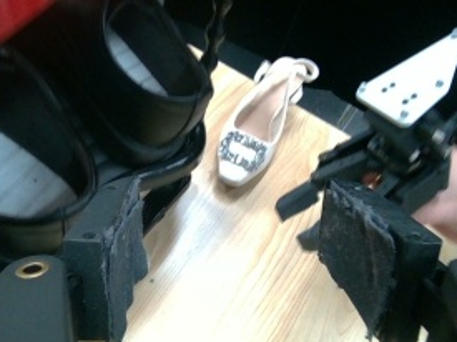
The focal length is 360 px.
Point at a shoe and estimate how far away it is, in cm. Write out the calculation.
Location: (248, 155)
Edge pixels: (238, 105), (282, 130)
Apparent size = √((282 - 238)² + (130 - 105)²) = 51 px
Physical size ≈ 6.9 cm
Distance from the camera = focal length · physical size / apparent size = 360 · 6.9 / 51 = 48.7 cm
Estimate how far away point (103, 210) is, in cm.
8.6
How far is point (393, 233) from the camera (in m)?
0.076
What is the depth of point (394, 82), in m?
0.263
